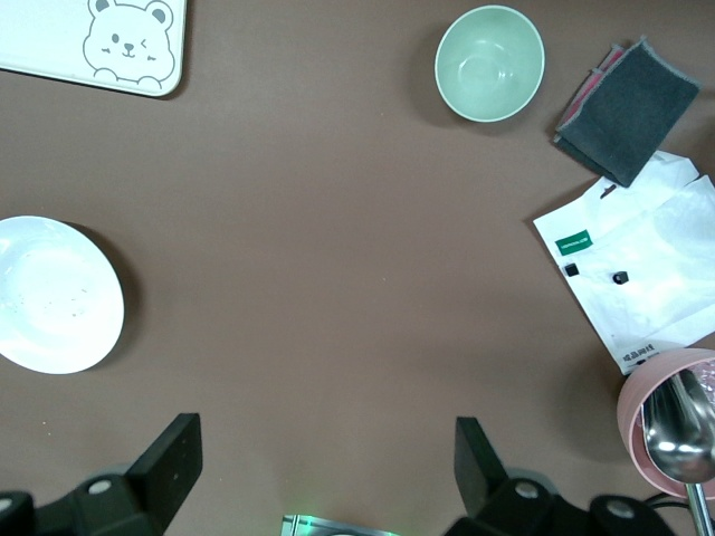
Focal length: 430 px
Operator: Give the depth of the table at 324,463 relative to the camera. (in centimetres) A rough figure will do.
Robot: 65 cm.
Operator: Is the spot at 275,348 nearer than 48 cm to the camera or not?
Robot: Nope.
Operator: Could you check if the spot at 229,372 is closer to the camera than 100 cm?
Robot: Yep.
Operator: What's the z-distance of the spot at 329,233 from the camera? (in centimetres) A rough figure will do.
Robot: 57 cm.
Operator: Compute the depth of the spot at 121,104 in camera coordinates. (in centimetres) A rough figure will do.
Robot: 55 cm.
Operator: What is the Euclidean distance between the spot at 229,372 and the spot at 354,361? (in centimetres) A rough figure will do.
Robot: 18 cm.
